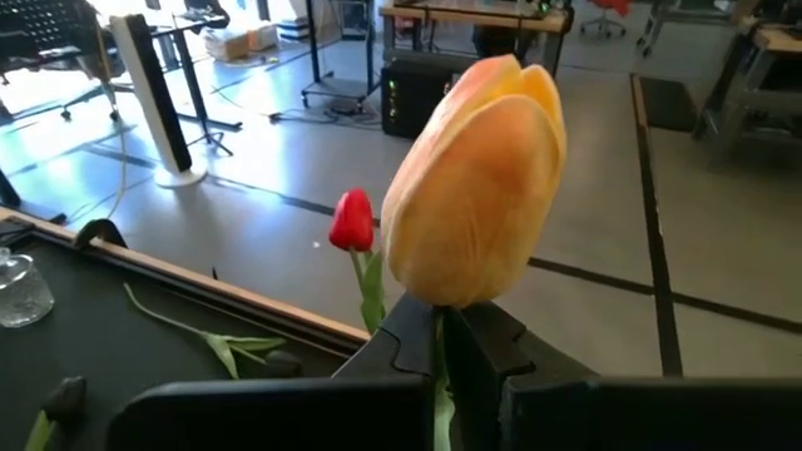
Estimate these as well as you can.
How wide does the red flower measure? I need it in inches. Tell me briefly. The width of the red flower is 1.1 in.
Please report the distance between the lens and the leaf at (216, 340). I need it in inches. Answer in a sentence. The picture puts the leaf at (216, 340) at a depth of 20.6 in.
What's the end-to-end length of the red flower? I need it in inches. Answer in a sentence. From one end to the other, the red flower is roughly 1.7 in.
